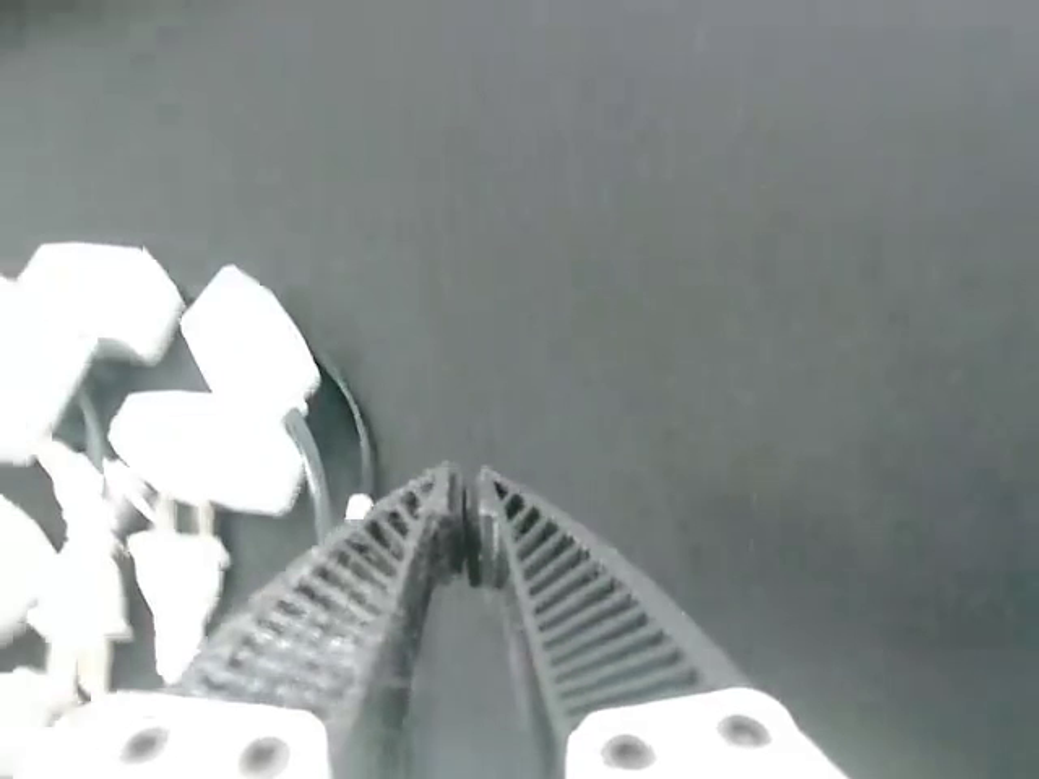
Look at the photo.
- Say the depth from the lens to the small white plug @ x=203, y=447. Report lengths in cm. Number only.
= 21.9
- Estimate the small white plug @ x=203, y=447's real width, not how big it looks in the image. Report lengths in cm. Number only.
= 3.3
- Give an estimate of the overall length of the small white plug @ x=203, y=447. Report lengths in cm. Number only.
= 5.7
